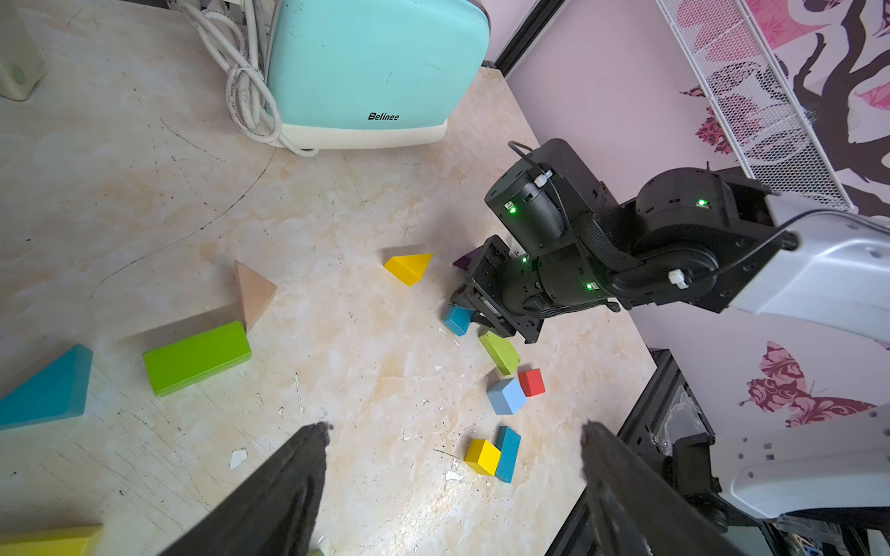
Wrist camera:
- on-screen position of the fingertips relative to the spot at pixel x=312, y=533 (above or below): above
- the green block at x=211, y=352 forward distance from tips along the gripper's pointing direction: 0.120 meters
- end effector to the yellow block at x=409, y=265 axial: 0.264 meters
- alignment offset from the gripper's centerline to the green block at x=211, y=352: 0.180 meters left, then 0.073 meters down
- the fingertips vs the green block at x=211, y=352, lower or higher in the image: lower
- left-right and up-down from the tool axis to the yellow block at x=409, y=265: 0.045 meters left, then 0.075 meters down
